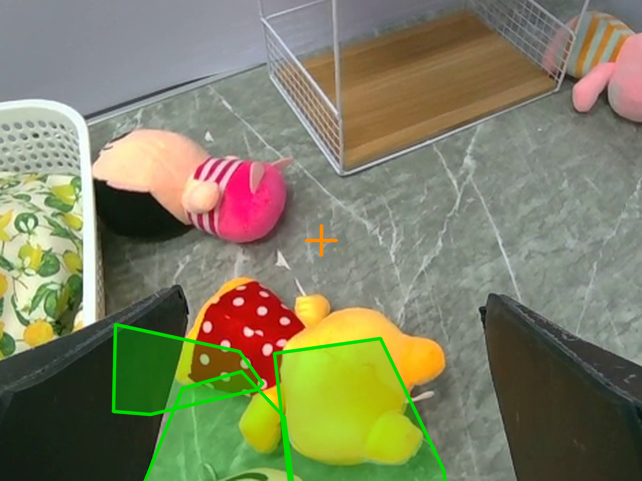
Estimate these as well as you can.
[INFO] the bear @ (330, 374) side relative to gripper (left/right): Left
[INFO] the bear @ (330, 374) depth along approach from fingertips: 7.6 cm
